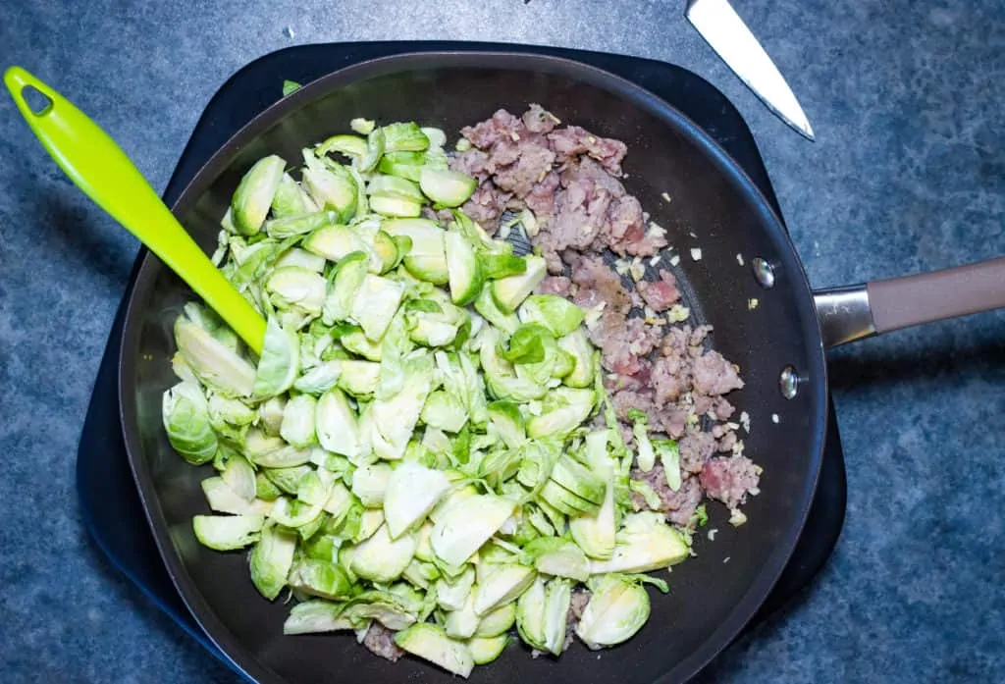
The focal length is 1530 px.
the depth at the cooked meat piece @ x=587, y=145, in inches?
26.9 in.
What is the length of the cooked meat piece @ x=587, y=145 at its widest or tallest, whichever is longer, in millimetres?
35 mm.
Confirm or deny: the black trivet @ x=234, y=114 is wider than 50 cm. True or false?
False.
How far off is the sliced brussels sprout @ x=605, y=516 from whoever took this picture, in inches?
25.9 in.
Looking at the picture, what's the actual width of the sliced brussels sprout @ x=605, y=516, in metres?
0.019 m.
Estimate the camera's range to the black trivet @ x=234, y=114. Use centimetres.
67.1 cm.
